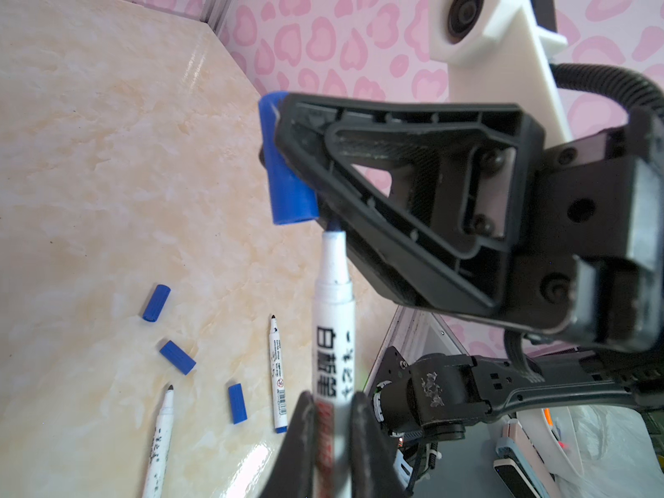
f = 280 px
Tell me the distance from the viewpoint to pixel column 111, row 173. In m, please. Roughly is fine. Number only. 0.32
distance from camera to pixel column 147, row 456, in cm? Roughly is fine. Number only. 23
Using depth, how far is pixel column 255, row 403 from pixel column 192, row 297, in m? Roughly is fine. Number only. 0.13
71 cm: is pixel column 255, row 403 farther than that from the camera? no
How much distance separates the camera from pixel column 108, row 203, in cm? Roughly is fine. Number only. 31
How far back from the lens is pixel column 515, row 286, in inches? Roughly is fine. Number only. 3
